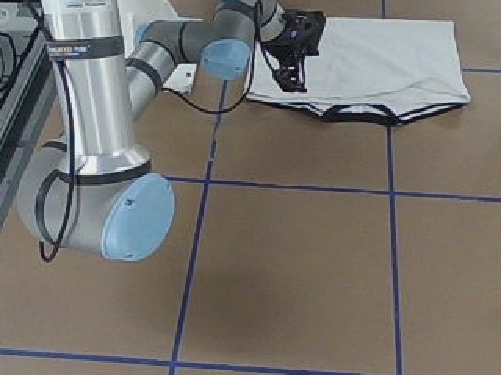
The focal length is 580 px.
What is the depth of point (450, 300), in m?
1.095
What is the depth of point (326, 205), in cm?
122.2
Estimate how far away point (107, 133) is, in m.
0.702
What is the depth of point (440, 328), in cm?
106.0
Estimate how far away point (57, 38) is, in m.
0.661
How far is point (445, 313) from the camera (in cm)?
108.0
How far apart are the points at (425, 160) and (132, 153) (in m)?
0.761
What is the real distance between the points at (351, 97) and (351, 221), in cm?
35.1
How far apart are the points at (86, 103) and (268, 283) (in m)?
0.548
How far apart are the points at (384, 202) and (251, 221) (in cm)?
28.5
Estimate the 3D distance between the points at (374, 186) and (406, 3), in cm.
65.5
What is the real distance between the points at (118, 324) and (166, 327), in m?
0.090
